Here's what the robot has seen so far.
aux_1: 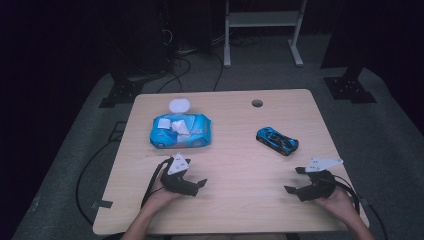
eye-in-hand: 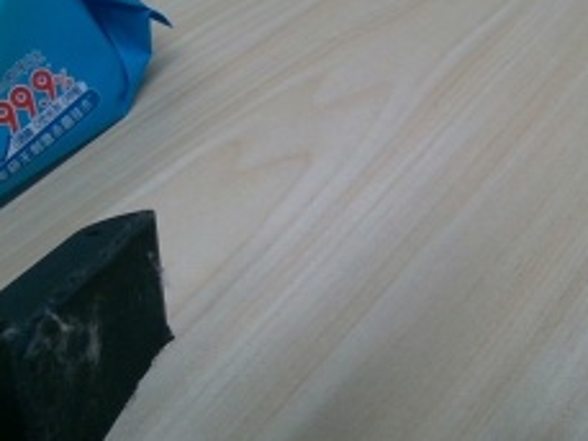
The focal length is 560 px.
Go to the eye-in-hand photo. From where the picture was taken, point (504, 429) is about 12.0 cm away.
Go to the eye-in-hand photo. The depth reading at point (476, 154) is 16.7 cm.
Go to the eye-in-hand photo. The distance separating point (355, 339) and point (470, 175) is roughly 6.3 cm.
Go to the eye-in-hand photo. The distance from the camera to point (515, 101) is 17.9 cm.
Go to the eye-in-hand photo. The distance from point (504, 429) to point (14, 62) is 15.4 cm.
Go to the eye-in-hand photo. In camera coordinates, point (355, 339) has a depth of 13.7 cm.
